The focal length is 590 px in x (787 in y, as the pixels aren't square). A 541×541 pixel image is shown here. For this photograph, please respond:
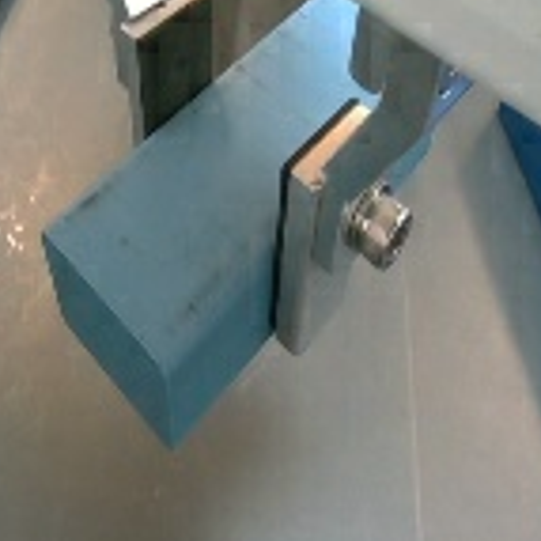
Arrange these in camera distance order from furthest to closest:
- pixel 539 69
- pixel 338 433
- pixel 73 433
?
pixel 338 433, pixel 73 433, pixel 539 69

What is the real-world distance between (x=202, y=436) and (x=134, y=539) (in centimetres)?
4.4

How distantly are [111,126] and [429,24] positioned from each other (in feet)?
0.917

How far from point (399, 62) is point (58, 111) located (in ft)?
0.875

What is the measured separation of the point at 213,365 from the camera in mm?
130

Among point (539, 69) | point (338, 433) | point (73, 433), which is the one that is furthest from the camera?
point (338, 433)

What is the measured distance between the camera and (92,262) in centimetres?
12.5

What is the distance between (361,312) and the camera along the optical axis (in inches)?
11.53

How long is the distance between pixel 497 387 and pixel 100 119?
23.2 cm

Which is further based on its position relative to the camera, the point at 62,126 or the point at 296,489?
the point at 62,126

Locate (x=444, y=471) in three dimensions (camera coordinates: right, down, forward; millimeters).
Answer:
(74, 65, 256)

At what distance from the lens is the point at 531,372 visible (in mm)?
291

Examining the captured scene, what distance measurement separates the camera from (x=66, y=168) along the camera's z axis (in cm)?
30.9

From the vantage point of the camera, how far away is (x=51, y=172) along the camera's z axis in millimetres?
305

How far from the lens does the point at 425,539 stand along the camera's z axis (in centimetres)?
23.8

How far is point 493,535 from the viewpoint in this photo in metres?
0.245

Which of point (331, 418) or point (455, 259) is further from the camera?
point (455, 259)

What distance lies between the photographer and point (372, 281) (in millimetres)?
304

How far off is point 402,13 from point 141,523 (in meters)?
0.185

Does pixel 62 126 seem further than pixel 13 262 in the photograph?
Yes

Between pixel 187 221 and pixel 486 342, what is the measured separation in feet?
0.681

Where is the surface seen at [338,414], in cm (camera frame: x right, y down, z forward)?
(3.0, 4.8, 26.1)

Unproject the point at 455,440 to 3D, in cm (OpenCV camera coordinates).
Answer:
(8.1, 5.7, 26.4)
